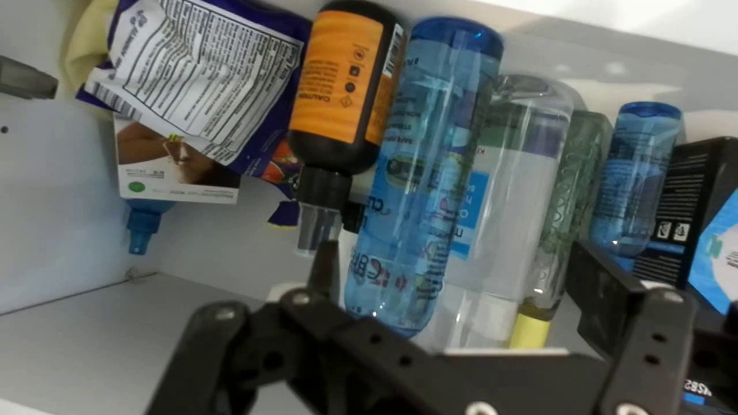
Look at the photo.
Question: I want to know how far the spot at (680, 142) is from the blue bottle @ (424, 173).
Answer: 20.4 centimetres

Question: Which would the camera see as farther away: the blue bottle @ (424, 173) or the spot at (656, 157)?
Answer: the spot at (656, 157)

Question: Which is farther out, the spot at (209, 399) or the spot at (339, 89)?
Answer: the spot at (339, 89)

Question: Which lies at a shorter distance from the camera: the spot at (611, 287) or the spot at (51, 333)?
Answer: the spot at (611, 287)

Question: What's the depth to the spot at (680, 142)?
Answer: 28.4 centimetres

